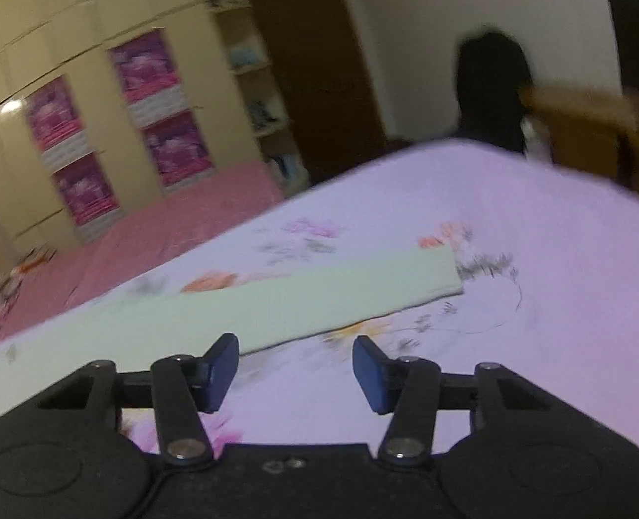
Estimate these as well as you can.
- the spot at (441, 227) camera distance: 38.5 cm
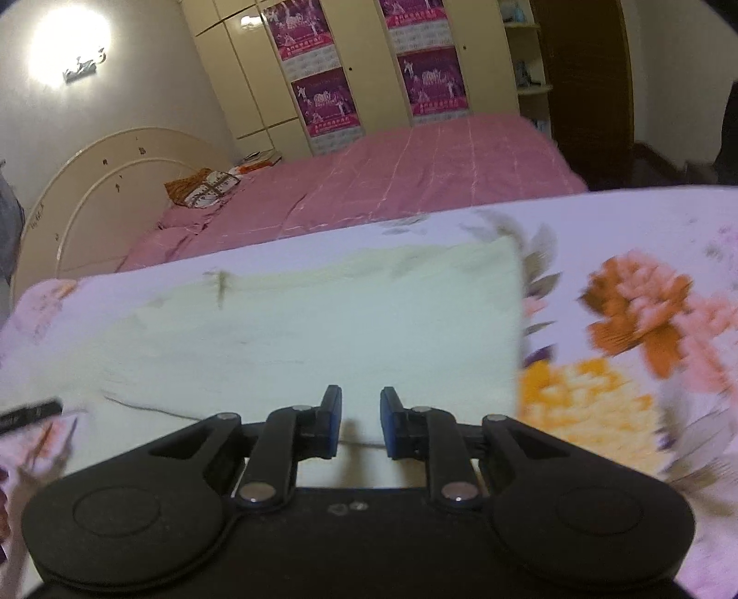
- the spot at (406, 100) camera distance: 194.5 cm
